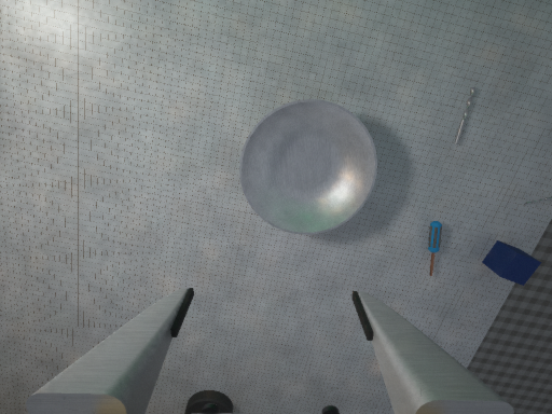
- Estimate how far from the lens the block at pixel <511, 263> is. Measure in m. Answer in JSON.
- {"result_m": 0.448}
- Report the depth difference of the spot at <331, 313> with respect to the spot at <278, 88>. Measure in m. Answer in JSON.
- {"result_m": 0.124}
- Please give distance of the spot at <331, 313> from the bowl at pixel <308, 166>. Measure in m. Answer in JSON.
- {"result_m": 0.261}
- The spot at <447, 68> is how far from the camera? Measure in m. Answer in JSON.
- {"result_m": 0.396}
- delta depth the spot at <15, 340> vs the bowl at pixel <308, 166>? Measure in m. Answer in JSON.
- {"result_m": 0.105}
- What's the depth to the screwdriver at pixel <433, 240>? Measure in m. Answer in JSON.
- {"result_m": 0.465}
